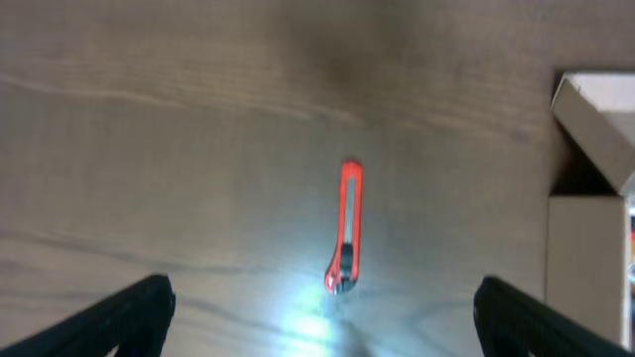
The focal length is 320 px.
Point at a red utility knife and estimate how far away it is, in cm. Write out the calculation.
Location: (342, 272)
Edges: (339, 292), (359, 163)
Span in the image = √((359 - 339)² + (292 - 163)²) = 131 px
Physical span ≈ 15.0 cm
Distance from the camera = focal length × physical span / span in the image = 320 × 15.0 / 131 = 36.6 cm
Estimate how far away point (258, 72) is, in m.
0.38
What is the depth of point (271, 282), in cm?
37.8
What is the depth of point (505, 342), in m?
0.08
